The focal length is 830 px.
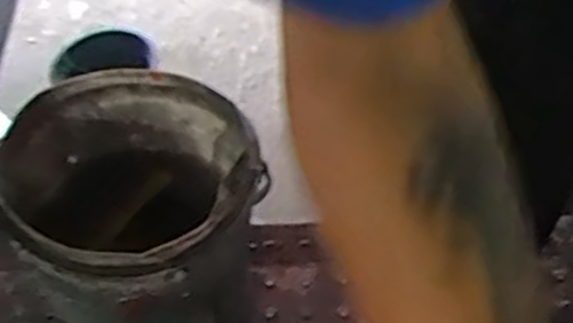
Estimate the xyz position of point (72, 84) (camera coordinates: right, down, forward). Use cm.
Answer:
(-24.9, -9.0, 96.6)

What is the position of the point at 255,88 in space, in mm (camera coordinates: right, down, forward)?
(-100, -234, 2698)

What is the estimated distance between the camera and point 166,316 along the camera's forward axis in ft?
3.04

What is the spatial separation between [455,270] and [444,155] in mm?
42

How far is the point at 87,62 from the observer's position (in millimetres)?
2462

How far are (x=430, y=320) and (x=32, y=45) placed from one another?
2672 millimetres

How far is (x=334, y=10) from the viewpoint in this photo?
0.28 meters

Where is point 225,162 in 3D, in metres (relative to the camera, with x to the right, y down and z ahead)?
(-0.075, 0.001, 1.022)

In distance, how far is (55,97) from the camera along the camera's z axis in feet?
3.12

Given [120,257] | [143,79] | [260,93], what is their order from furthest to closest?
[260,93] > [143,79] > [120,257]

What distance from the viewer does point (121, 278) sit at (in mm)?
836

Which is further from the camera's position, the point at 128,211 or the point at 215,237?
the point at 128,211

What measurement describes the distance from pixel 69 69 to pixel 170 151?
1510mm

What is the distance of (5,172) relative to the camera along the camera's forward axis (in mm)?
882

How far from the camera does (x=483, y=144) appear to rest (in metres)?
0.31

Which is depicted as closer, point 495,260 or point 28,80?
point 495,260

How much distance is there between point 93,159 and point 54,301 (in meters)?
0.25

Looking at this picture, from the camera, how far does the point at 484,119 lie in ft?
1.05

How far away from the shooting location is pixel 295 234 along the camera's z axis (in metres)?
1.19

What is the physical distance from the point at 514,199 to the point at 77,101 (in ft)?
2.44

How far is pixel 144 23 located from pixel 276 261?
1840mm

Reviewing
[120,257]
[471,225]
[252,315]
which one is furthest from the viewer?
[252,315]
